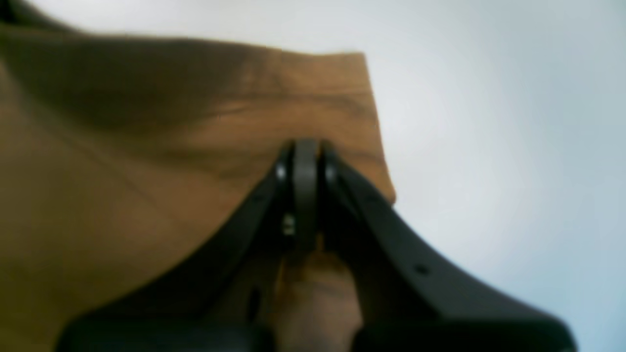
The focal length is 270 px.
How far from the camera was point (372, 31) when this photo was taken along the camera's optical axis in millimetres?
150

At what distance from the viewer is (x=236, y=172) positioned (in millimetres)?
133

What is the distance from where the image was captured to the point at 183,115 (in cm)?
13.0

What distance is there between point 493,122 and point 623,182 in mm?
119

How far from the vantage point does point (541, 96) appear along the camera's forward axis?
172mm

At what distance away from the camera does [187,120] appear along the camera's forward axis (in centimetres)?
13.0

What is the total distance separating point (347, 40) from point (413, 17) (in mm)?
41

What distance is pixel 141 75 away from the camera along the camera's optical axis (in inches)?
5.05

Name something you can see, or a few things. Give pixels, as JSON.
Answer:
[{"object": "T-shirt", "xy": [122, 171]}]

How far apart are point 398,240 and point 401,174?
9.2 cm

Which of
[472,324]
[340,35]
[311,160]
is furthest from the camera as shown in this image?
[340,35]

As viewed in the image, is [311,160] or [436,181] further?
[436,181]

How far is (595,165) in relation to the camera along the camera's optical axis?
18.1 cm

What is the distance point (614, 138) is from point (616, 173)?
0.025m

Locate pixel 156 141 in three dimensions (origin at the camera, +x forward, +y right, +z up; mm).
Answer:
(127, -75, 17)

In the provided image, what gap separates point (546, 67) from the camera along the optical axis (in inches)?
6.79

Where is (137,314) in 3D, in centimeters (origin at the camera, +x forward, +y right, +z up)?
(4.5, -3.0, -2.4)
